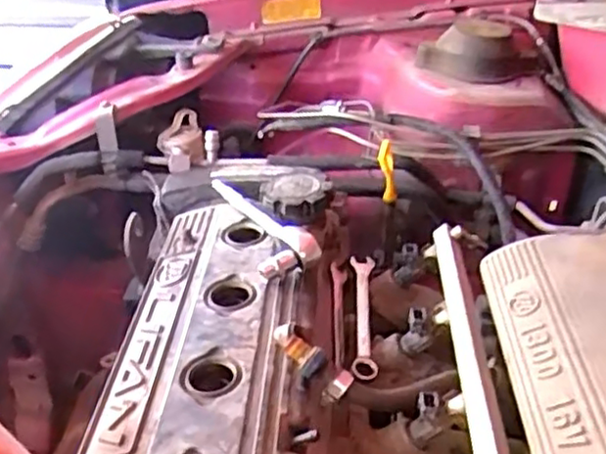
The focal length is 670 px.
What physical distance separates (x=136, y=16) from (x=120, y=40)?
0.238ft

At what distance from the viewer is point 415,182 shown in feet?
2.486

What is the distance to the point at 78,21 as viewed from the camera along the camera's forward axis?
6.680ft

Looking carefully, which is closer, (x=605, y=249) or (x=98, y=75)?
(x=605, y=249)

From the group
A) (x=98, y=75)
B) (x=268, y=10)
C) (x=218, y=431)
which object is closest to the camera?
(x=218, y=431)

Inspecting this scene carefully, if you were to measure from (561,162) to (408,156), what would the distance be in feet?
0.552

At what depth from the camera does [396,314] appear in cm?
59.6

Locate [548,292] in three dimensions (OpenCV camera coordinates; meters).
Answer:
(0.164, 0.044, 0.459)

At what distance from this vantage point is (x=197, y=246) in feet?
1.902

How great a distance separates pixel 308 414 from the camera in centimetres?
43.1

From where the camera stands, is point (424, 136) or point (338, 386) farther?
point (424, 136)

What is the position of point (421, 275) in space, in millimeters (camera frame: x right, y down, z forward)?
(102, 42, 588)

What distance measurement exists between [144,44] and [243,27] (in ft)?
0.434

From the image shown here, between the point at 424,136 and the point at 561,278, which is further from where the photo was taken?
the point at 424,136

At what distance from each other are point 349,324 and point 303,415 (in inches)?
5.89

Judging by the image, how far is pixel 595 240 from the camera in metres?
0.495

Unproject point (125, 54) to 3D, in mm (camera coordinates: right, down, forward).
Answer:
(-214, -208, 793)

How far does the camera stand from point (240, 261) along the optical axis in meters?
0.550

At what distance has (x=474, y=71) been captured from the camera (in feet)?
2.486

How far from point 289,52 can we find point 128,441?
0.585 metres

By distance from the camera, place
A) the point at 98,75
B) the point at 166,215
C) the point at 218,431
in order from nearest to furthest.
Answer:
1. the point at 218,431
2. the point at 166,215
3. the point at 98,75

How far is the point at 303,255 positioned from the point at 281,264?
0.019 metres

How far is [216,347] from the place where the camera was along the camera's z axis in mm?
467
